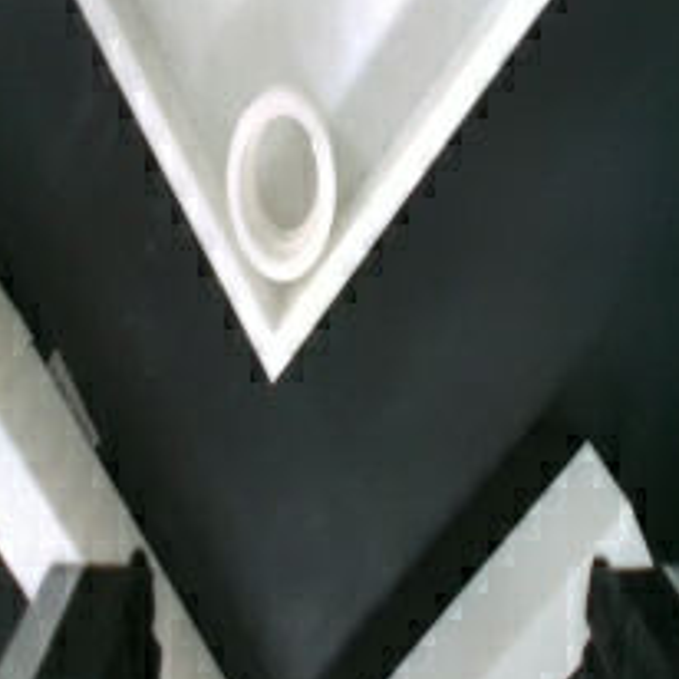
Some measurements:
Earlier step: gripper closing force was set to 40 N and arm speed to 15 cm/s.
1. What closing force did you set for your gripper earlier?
The gripper closing force was set to 40 N.
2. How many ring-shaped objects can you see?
Just one ring
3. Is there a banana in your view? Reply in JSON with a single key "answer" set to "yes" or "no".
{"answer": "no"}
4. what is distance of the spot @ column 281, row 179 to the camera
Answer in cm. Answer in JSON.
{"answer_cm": 18.2}
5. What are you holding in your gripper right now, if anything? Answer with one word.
Nothing
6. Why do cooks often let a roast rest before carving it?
Resting lets the meat hold on to more of its juices when it is cut.
